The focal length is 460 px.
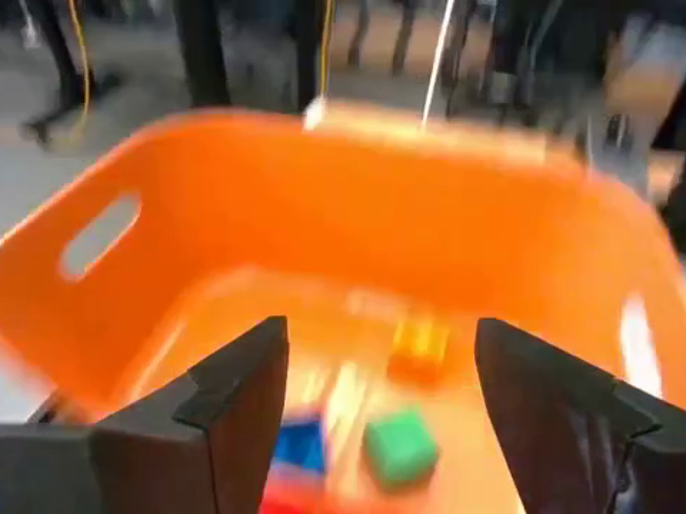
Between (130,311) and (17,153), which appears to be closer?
(130,311)

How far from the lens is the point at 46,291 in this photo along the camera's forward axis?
0.658 ft

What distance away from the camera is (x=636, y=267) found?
0.215 metres

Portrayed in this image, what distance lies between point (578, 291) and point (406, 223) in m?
0.102

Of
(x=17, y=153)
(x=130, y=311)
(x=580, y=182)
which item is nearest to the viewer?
(x=580, y=182)

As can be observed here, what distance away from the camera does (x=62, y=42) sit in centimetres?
227.7

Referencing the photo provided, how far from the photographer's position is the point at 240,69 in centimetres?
251.9

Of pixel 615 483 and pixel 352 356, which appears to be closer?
pixel 615 483

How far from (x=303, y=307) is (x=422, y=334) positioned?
0.274 feet

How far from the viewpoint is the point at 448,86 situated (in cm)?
249.7

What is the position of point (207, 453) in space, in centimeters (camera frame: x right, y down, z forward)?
(-1.8, 2.6, 6.0)

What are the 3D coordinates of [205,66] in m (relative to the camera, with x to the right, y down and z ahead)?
(-0.455, -0.628, 1.510)

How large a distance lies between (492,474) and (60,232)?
0.798 ft

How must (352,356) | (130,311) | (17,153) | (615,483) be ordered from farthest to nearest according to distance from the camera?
(17,153), (352,356), (130,311), (615,483)

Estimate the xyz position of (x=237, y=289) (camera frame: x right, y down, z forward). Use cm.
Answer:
(-7.4, 2.3, 32.4)

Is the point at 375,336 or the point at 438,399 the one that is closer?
the point at 438,399

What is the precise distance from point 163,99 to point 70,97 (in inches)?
19.48

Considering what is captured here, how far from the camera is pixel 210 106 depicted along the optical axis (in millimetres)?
1613

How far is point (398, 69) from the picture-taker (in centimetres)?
259.0

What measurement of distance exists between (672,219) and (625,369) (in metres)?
0.244

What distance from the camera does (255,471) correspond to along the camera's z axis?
8.0 cm

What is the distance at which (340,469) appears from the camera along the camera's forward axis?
0.779ft

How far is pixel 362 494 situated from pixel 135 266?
0.175 m
